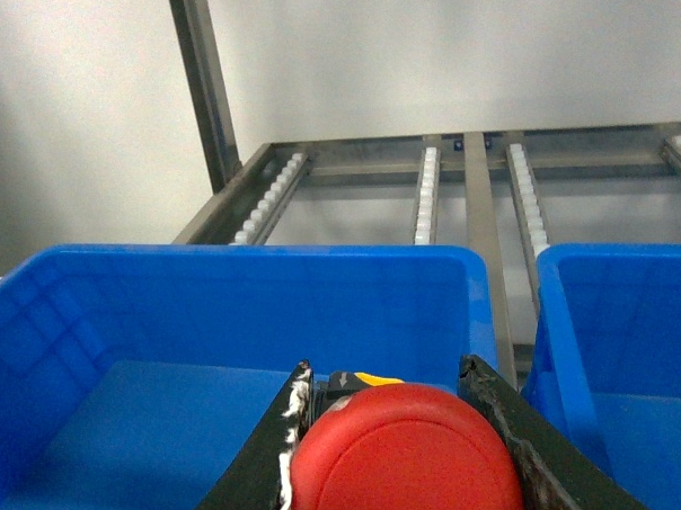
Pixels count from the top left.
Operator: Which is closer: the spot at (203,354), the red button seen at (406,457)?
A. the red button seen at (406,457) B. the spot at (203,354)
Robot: A
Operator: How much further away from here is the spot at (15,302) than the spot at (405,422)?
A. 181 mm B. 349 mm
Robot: B
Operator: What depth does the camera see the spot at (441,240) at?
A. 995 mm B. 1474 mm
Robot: A
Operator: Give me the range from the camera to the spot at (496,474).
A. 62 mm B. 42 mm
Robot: A
